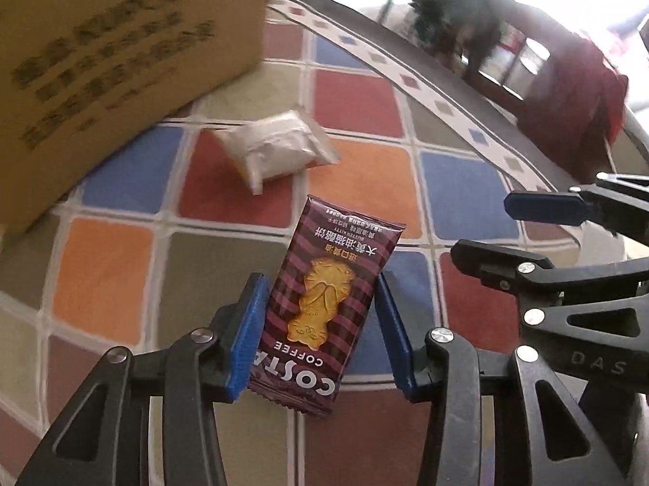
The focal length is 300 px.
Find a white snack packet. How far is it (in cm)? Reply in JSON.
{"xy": [276, 152], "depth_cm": 15.2}
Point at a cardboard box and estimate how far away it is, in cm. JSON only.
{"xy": [97, 46], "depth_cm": 10.2}
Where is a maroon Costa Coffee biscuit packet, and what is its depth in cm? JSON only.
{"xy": [324, 301], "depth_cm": 11.4}
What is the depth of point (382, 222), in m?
0.127
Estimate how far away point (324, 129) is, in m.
0.197
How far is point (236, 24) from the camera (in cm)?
16.4
